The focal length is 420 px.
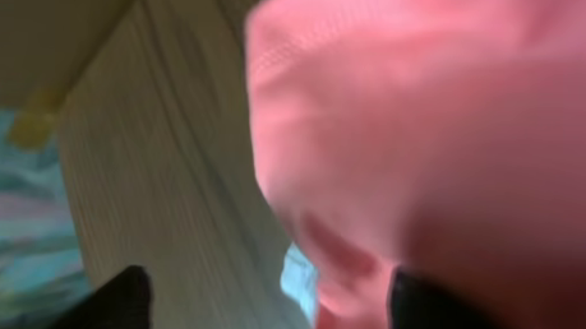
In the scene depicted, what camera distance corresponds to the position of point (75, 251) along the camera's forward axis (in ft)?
2.937

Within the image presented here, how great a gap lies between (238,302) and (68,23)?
0.877ft

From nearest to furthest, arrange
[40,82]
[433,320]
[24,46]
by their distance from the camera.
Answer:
1. [433,320]
2. [24,46]
3. [40,82]

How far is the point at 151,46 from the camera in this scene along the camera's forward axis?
0.320m

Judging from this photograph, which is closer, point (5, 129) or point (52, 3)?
point (52, 3)

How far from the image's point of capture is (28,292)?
3.212 feet

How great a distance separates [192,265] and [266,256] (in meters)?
0.068

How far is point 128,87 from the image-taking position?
0.339 m

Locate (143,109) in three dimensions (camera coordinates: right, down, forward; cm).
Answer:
(-12.1, -4.5, 32.5)

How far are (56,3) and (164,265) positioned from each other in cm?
22.4

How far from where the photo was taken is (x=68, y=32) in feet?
1.113

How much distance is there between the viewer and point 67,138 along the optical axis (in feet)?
1.323

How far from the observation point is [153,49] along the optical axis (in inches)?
12.50

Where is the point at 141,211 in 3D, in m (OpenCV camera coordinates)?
(-0.121, 0.037, 0.325)

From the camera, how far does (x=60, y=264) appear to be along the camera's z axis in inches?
36.05

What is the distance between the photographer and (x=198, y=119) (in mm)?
286

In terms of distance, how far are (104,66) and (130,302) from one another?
0.332 metres

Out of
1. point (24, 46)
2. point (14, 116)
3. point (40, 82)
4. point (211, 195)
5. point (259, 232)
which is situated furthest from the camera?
point (14, 116)

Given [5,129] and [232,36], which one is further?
[5,129]

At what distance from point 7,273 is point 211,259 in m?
0.780

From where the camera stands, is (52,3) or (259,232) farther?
(52,3)

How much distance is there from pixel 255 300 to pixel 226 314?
0.028 meters

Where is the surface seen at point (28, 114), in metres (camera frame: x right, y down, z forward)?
(-0.279, -0.053, 0.414)
